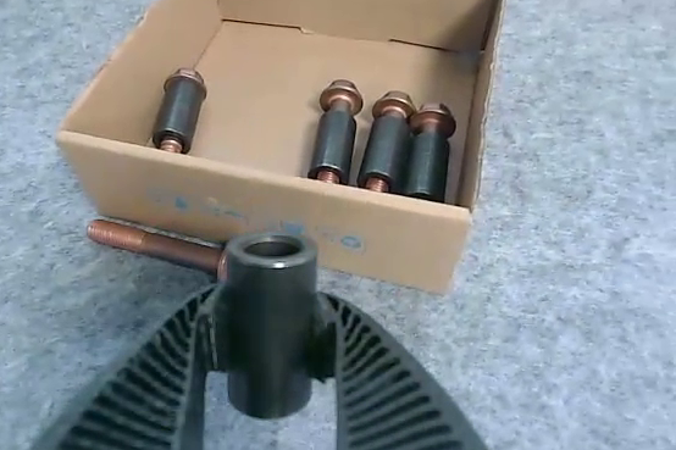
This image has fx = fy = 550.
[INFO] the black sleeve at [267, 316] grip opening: 0.9 inches
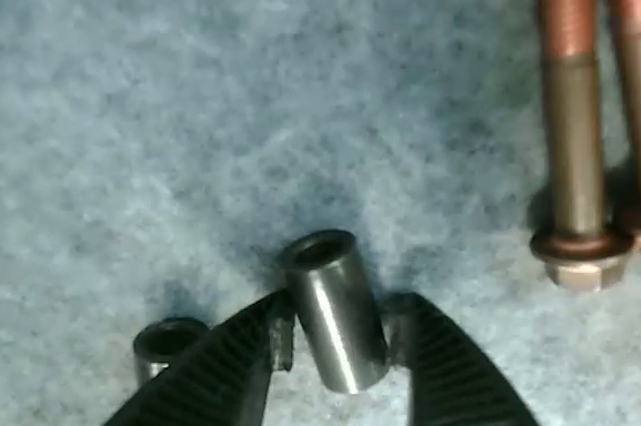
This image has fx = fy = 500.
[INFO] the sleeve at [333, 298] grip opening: 0.7 inches
